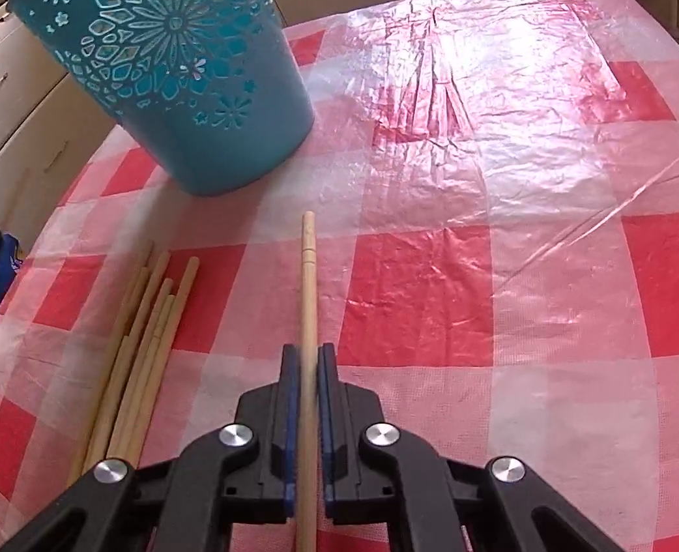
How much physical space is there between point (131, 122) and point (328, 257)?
119 millimetres

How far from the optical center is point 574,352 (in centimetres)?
10.8

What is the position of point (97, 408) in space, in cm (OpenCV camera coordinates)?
(-11.3, 6.4, 15.7)

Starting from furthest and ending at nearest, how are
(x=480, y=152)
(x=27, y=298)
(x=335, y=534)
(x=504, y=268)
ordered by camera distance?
(x=27, y=298) → (x=480, y=152) → (x=504, y=268) → (x=335, y=534)

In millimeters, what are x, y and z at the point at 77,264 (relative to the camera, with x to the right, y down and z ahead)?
(-177, -6, 230)

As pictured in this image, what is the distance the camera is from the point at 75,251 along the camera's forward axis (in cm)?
24.0

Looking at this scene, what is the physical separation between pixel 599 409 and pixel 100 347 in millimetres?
218

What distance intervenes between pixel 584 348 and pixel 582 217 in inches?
2.05

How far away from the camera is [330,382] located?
0.331ft

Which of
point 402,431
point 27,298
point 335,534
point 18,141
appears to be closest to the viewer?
point 402,431

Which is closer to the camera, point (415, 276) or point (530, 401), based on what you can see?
point (530, 401)

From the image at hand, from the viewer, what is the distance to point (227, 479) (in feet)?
0.23

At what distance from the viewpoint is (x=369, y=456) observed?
0.08 metres

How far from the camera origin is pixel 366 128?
201 mm

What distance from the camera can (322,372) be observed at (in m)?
0.11

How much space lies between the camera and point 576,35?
18.5 centimetres

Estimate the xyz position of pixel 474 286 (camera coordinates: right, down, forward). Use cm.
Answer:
(4.7, 0.4, 13.4)

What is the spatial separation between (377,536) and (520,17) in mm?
299

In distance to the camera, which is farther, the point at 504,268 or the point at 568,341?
the point at 504,268

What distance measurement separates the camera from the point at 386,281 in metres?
0.15

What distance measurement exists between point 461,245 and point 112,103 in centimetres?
16.9

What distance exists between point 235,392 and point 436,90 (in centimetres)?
18.0
